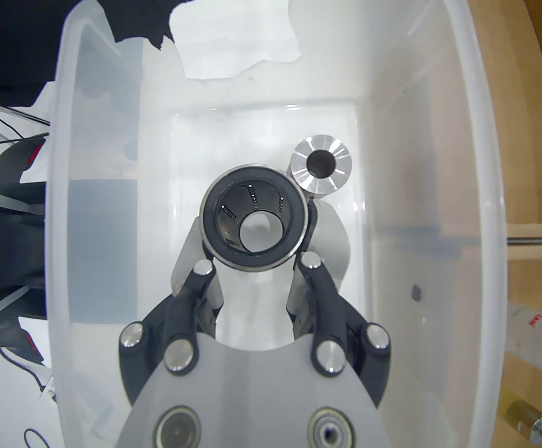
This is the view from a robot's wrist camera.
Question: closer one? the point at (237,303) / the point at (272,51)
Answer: point at (272,51)

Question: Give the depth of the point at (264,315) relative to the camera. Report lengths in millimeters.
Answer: 173

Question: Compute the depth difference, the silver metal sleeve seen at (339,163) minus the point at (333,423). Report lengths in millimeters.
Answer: 79

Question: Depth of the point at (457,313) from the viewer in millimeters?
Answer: 86

